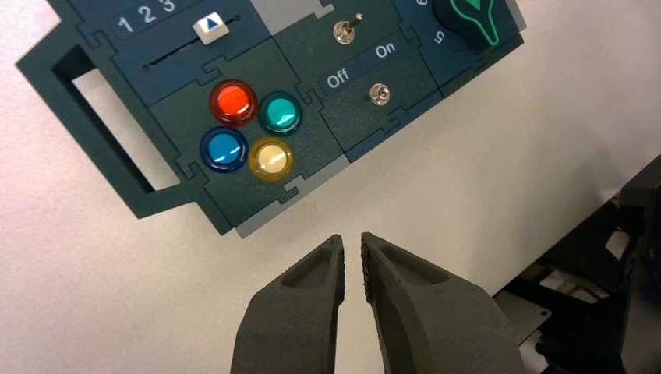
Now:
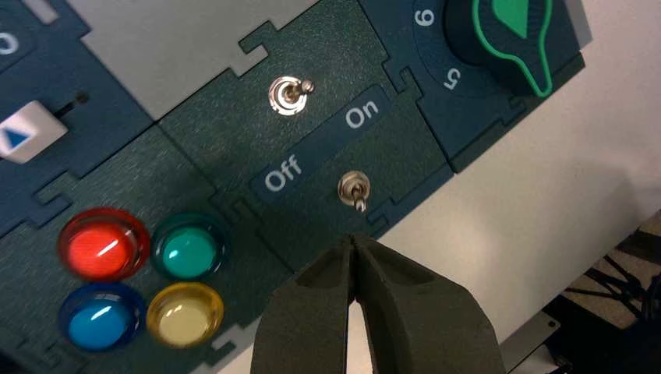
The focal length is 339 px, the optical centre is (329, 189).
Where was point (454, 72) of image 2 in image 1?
[440, 33]
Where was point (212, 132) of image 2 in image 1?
[301, 46]
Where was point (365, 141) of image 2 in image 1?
[387, 66]
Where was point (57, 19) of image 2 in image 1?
out of view
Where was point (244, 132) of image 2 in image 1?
[318, 50]
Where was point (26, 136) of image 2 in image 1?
[216, 24]
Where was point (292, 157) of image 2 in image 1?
[344, 69]
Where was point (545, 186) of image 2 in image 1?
[518, 158]
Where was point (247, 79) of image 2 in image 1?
[322, 20]
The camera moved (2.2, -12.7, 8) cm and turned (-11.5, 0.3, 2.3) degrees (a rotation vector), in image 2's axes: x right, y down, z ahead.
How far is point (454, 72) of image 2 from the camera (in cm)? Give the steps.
Same point in image 1: (440, 33)
Lens distortion: small
Without the rotation = (440, 33) rotated by (11.5, -0.3, -2.3) degrees = (443, -64)
Shift in y = -64 − 72 = -136 px
Pixels from centre = -64 − 189 = -253 px
Depth = (focal length × move down − pixels from centre × move ahead) / shift = (339 × (-12.7) − (-253) × 8) / (-136) = (-4305.3 − (-2024)) / (-136) = -2281.3 / (-136) = 16.8 cm
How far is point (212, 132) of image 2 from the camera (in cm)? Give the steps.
Same point in image 1: (301, 46)
Lens distortion: small
Without the rotation = (301, 46) rotated by (11.5, -0.3, -2.3) degrees = (288, -41)
Shift in y = -41 − 132 = -173 px
Pixels from centre = -41 − 189 = -230 px
Depth = (focal length × move down − pixels from centre × move ahead) / shift = (339 × (-12.7) − (-230) × 8) / (-173) = (-4305.3 − (-1840)) / (-173) = -2465.3 / (-173) = 14.3 cm
